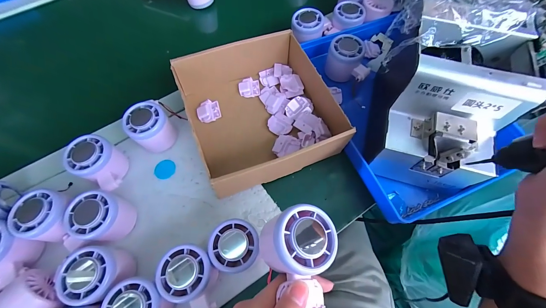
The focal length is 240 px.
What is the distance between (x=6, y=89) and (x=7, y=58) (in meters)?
0.095

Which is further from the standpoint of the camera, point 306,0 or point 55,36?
point 55,36

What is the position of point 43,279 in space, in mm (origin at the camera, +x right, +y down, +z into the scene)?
(-250, 137, 264)

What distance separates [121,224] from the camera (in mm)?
291

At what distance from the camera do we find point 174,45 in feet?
3.918

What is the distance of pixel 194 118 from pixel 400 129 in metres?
0.289

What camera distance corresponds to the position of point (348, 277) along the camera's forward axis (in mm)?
414

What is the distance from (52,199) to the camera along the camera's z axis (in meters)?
0.279

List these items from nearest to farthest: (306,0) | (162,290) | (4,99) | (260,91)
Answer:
(162,290) < (260,91) < (306,0) < (4,99)

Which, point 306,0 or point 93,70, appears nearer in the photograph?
point 306,0

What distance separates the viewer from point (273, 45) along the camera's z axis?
39.8 centimetres

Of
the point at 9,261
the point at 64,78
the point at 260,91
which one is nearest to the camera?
the point at 9,261

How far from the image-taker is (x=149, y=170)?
0.347 metres

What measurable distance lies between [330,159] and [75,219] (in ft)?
1.076

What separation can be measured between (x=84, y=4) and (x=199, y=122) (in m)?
0.959

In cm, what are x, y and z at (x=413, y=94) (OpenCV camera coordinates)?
(15.5, -6.5, 26.7)

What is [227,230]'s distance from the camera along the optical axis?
0.882 feet

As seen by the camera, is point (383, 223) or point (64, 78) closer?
point (383, 223)

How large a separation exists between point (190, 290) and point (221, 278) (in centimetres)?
5.4

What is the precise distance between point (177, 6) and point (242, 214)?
1.585 feet

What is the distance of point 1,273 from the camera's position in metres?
0.267

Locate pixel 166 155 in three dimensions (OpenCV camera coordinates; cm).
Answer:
(-15.8, 0.2, 35.9)

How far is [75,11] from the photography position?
904mm
